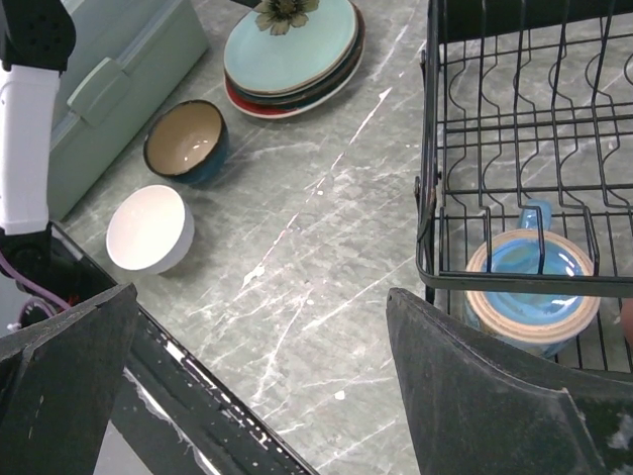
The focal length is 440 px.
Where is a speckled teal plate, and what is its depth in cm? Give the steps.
Location: (273, 63)
Edges: (224, 61), (354, 36)
Size in the image = √((354 − 224)² + (61 − 36)²) = 132 px
True size ≈ 19.2 cm
Distance from the camera = focal length × true size ÷ size in the image = 440 × 19.2 ÷ 132 = 64.0 cm
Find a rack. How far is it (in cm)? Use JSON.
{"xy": [561, 81], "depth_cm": 48.9}
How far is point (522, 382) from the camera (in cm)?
6.8
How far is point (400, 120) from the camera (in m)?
0.560
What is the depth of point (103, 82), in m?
0.618
